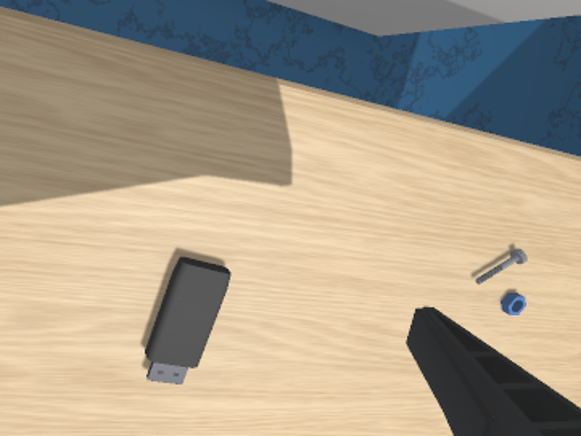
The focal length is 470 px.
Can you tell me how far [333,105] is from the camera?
17.3 centimetres

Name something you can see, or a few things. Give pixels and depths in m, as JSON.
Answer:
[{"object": "plug", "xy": [185, 319], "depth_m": 0.165}, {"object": "bolt", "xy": [512, 259], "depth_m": 0.227}, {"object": "nut", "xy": [514, 303], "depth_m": 0.243}]

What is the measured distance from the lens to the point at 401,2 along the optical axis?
0.82 metres

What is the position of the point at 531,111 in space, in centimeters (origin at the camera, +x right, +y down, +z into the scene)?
(64.0, -28.2, 138.1)

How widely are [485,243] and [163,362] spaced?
15.1 cm

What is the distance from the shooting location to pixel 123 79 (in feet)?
0.47

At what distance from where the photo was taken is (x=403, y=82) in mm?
1193

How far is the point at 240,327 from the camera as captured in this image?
185 millimetres

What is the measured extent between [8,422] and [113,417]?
38 mm

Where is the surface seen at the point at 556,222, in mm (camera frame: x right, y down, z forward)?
(122, 3, 237)

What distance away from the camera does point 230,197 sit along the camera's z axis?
0.549 feet

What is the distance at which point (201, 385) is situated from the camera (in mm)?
185

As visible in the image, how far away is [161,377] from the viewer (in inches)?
6.67
